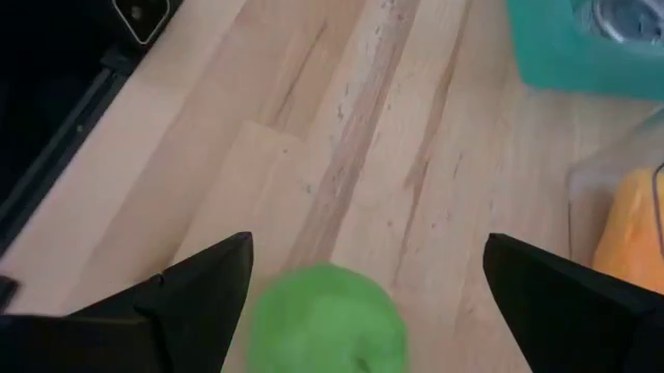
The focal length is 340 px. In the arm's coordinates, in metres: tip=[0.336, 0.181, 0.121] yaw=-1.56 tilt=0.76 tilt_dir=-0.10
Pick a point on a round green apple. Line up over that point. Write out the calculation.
Round green apple: pixel (327, 318)
Where the gripper would land: (332, 286)
Gap right in the image: about -0.003 m
Gap up in the image: about -0.019 m
Image right, in the arm's axes = (cos(yaw), sin(yaw)) = (cos(-1.56), sin(-1.56)) = (0.011, -1.000)
Image up, in the arm's axes = (-sin(yaw), cos(yaw)) = (1.000, 0.011)
Move = gap right * image right + gap up * image up = -0.003 * (0.011, -1.000) + (-0.019) * (1.000, 0.011) = (-0.019, 0.003) m
New position = tip + move = (0.336, 0.181) + (-0.019, 0.003) = (0.317, 0.184) m
Length of the move = sqrt((-0.019)^2 + 0.003^2) = 0.019 m
Lined up already (within 0.02 m)? 0.019 < 0.02, so yes
